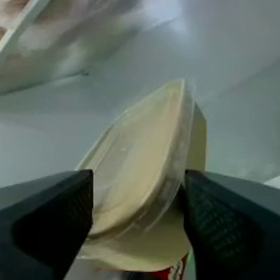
Query: Is the spot at pixel 210,107 less than 90 cm from the camera? Reply YES or NO.
Result: YES
Query: Report the depth value at the spot at pixel 90,121. I need it in centimetres.
Result: 39.9 cm
Query: Check whether the distance from the camera to the spot at pixel 150,4 is below 50 cm. Reply YES or NO.
Result: YES
Query: Report the depth value at the spot at pixel 62,83. I need it in centimetres.
Result: 36.9 cm
Query: whats closer to the camera the spot at pixel 129,11 or the spot at pixel 191,32
Result: the spot at pixel 129,11
Query: From where this photo was taken, how far away is the spot at pixel 226,67? I need it in centimetres.
Result: 33.5 cm
